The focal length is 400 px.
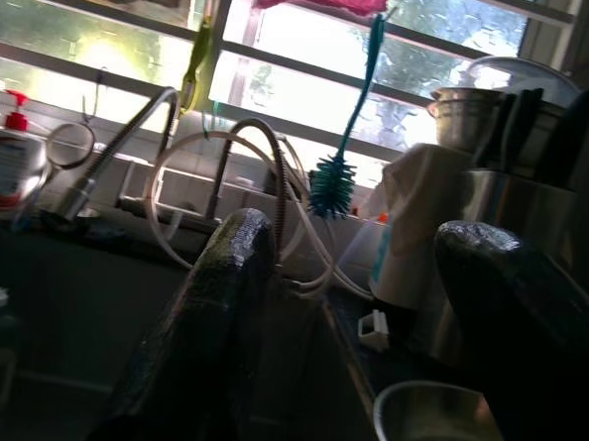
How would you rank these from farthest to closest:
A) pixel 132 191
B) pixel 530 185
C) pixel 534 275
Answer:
pixel 132 191, pixel 530 185, pixel 534 275

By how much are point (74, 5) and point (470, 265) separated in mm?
768

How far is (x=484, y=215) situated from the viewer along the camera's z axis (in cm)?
44.6

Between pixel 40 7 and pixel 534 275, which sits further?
pixel 40 7

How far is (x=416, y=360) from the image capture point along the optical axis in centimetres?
45.7

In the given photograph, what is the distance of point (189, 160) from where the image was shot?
0.635 m

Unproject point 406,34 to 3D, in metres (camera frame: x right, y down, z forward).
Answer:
(0.191, -0.320, 0.663)

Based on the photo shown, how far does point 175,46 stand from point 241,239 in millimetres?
680

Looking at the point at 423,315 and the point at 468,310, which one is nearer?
the point at 468,310

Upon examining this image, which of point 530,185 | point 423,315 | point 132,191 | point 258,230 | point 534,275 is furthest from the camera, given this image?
point 132,191

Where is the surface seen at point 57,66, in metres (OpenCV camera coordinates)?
(-0.387, -0.250, 0.634)

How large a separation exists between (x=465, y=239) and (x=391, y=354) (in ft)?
1.337

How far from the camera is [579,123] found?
42.6cm

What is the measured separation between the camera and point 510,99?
0.463 metres

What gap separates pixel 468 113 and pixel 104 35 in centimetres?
59.6

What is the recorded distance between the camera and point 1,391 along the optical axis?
53.4 centimetres

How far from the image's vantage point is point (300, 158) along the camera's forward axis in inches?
27.83

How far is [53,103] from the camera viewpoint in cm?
64.6

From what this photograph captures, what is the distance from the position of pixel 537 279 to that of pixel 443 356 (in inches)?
16.94

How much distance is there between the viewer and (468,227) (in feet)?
0.303

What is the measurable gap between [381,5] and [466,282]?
0.672m

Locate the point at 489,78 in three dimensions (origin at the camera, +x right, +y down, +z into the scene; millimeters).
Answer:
(285, -207, 564)
